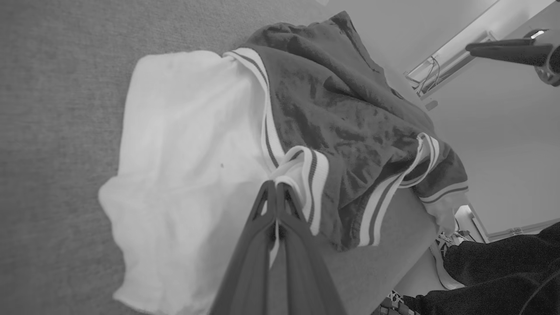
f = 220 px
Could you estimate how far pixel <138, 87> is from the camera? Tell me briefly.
Pixel <138, 87> has a depth from the camera of 10.8 centimeters.
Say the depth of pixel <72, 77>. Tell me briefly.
The distance from the camera to pixel <72, 77> is 9.5 centimeters.
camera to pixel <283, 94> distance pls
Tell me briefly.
Judging by eye, pixel <283, 94> is 14.9 centimeters from the camera.
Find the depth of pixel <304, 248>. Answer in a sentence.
In this image, the depth of pixel <304, 248> is roughly 6.5 centimeters.
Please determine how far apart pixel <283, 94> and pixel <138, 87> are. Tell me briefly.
distance from pixel <283, 94> to pixel <138, 87> is roughly 8.5 centimeters
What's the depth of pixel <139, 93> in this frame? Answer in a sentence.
Relative to the camera, pixel <139, 93> sits at a depth of 10.8 centimeters.
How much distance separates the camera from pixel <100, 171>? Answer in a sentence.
Seen from the camera, pixel <100, 171> lies at a depth of 8.9 centimeters.
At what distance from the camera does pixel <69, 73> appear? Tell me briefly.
Pixel <69, 73> sits 9.5 centimeters from the camera.
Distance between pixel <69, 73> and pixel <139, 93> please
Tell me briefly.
Pixel <69, 73> and pixel <139, 93> are 2.9 centimeters apart.
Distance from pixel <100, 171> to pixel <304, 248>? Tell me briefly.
The 3D distance between pixel <304, 248> and pixel <100, 171> comes to 9.0 centimeters.
